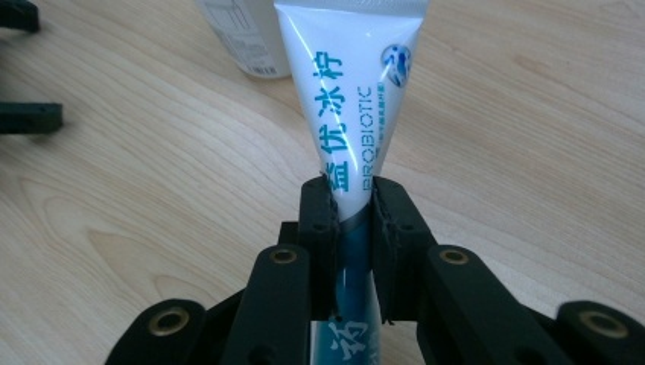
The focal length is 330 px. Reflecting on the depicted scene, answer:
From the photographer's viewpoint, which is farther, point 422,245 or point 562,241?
point 562,241

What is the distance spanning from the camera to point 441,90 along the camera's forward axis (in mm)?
201

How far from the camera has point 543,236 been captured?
17.2cm

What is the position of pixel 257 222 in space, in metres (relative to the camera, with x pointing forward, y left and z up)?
(0.194, 0.037, -0.024)

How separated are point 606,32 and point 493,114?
8.7 cm

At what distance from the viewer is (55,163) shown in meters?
0.22

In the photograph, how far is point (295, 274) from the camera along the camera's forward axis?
65 mm

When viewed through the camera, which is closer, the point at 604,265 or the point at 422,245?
the point at 422,245

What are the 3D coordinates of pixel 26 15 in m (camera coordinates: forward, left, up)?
(0.247, 0.221, 0.125)

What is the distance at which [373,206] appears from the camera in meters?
0.09

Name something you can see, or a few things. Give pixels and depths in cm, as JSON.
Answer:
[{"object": "white cup", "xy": [245, 37], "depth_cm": 17.4}, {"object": "toothpaste tube", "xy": [350, 114], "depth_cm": 8.9}]

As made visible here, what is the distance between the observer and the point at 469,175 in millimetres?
186

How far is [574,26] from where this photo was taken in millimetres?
202

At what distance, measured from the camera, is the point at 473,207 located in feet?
0.59

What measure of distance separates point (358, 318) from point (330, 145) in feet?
0.16

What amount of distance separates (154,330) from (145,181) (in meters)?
0.18

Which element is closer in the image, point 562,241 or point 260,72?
point 562,241

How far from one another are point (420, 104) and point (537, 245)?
101mm
